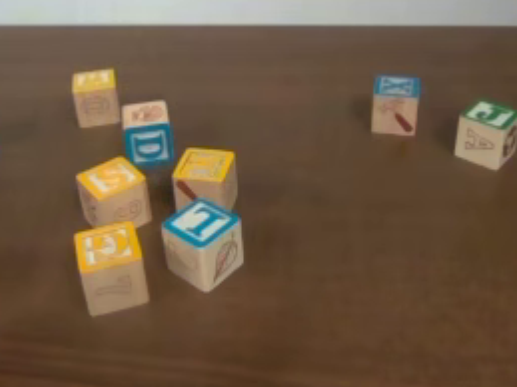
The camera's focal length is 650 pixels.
If this photo were flipped horizontally, which side of the cube seen at column 202, row 230 would the block seen at column 108, row 250 appear on, right or left? Answer: Right
If the photo were mistakenly rotated 180 degrees and then flipped top-to-bottom, which side of centre would the block seen at column 108, row 250 be on, right or left? Answer: Right
